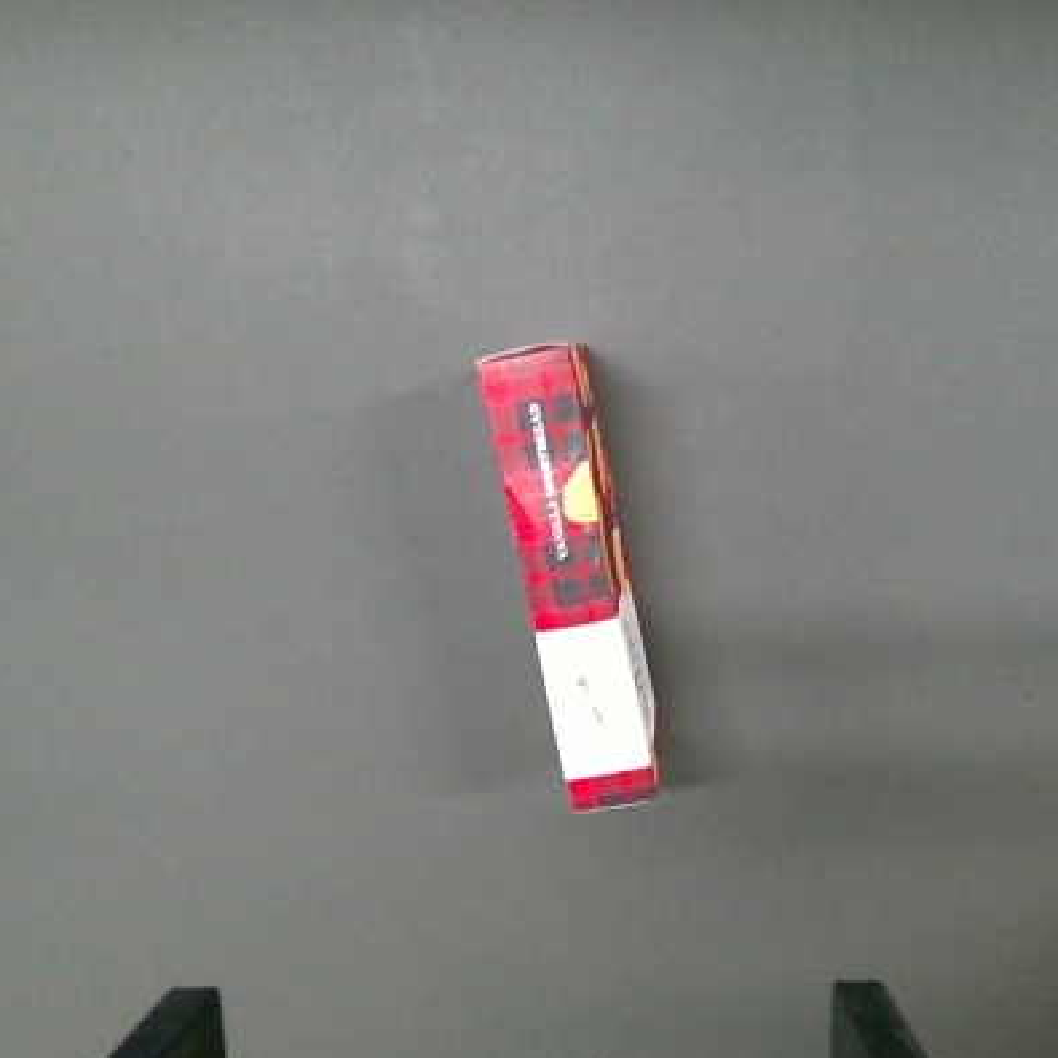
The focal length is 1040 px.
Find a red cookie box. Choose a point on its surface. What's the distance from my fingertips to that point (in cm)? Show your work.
Where the fingertips would meet: at (519, 989), depth ≈ 16.3 cm
Red cookie box: at (574, 577), depth ≈ 46.8 cm
Forward = object depth − fingertip depth = 46.8 − 16.3 = 30.5 cm
Right of the fingertips ≈ 0.2 cm
Down from the fingertips ≈ -8.8 cm
Distance = √(forward² + right² + down²) = √(30.5² + 0.2² + (-8.8)²) = 31.7 cm
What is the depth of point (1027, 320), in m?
0.520
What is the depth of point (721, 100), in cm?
50.0
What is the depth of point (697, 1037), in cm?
64.5
